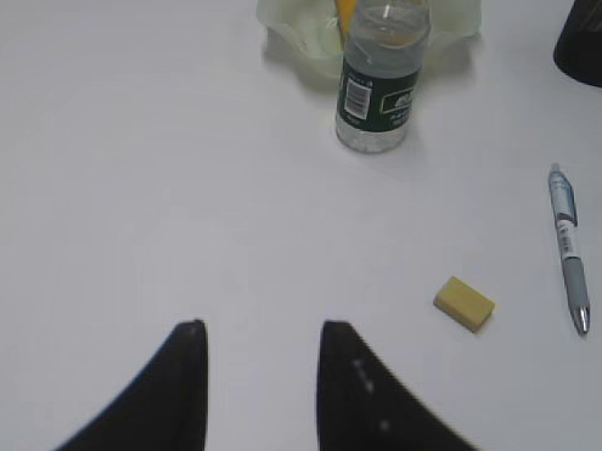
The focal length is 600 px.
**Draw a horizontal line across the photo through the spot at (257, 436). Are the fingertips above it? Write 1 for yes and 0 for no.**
1

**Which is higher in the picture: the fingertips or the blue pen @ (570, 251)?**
the blue pen @ (570, 251)

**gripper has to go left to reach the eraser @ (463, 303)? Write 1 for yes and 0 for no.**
0

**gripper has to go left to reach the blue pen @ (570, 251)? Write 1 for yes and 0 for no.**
0

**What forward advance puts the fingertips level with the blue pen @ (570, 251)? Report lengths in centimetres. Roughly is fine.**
about 28 centimetres

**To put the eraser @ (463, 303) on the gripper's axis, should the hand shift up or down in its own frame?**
down

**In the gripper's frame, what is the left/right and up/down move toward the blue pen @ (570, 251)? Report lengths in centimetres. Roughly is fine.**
right: 22 centimetres, then down: 10 centimetres

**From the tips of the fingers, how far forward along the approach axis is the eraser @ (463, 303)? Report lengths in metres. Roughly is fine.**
about 0.24 metres

